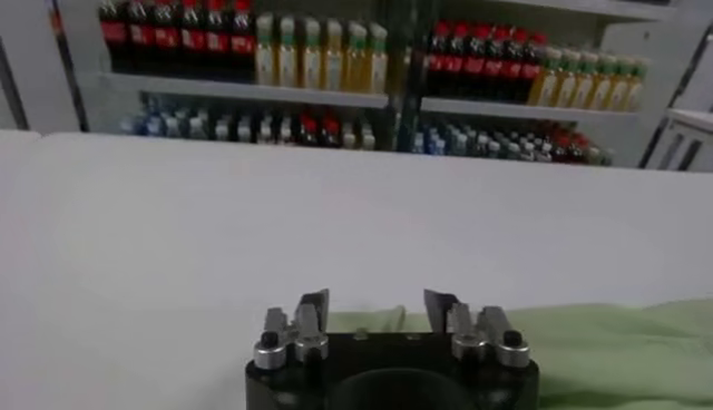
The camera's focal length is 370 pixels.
Between the point at <630, 136> and the point at <683, 331>, the object deeper in the scene is the point at <630, 136>.
Along the camera's viewing axis, the point at <630, 148> is 143 cm out.
Straight-line distance, the point at <49, 160> to the point at <177, 191>: 17 cm.
In camera coordinates, the point at <204, 120> has a depth of 123 cm.
The segment joining the point at <630, 136> and the point at <580, 26> has a length of 52 cm.
